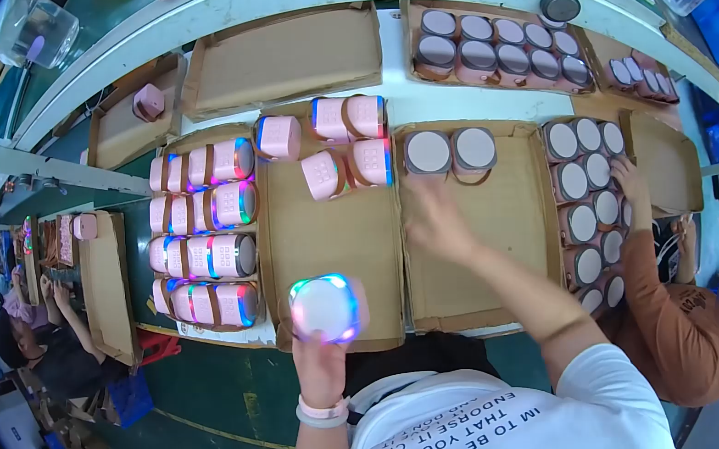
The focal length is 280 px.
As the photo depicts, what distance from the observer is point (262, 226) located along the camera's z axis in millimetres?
579

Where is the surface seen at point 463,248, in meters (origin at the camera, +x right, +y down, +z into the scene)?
(0.142, 0.033, 0.367)

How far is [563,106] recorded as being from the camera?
0.548 metres

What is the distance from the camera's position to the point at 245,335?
0.599 m

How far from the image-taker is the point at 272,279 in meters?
0.596

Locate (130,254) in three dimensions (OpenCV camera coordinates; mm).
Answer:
(-728, 96, 673)

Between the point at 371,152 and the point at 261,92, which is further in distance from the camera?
the point at 261,92

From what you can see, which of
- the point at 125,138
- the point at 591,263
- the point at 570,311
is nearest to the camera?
the point at 570,311

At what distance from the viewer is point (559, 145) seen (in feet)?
1.607

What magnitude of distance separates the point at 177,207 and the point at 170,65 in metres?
0.460

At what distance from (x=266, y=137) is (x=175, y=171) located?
0.235 metres

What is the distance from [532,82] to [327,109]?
1.666ft

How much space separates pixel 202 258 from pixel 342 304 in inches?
14.41

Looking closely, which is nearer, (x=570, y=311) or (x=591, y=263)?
(x=570, y=311)

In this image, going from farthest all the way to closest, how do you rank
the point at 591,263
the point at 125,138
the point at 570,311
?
the point at 125,138, the point at 591,263, the point at 570,311

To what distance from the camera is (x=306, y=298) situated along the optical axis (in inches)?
13.68

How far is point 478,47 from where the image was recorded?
503 mm

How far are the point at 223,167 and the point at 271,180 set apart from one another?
4.66 inches

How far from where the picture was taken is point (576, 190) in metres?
0.483

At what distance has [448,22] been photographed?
509mm

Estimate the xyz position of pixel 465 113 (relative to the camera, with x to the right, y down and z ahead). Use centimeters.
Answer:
(24.0, -25.5, 58.2)

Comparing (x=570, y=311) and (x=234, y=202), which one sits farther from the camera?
(x=234, y=202)

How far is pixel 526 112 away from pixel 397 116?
324mm
